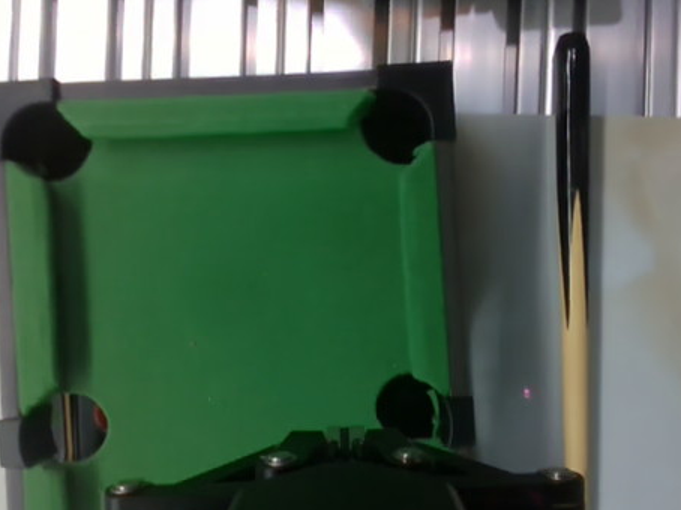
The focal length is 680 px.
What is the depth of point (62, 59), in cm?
40.6
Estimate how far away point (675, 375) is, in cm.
40.9
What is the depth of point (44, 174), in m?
0.349
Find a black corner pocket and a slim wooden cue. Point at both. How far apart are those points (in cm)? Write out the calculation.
Black corner pocket: pixel (44, 144), depth ≈ 34.8 cm
Slim wooden cue: pixel (570, 47), depth ≈ 40.2 cm
Offset in the image plane ≈ 29.4 cm
Depth offset = 40.2 − 34.8 = 5.4 cm
Straight-line distance = √(offset in the image plane² + depth offset²) = √(29.4² + 5.4²) = 29.9 cm
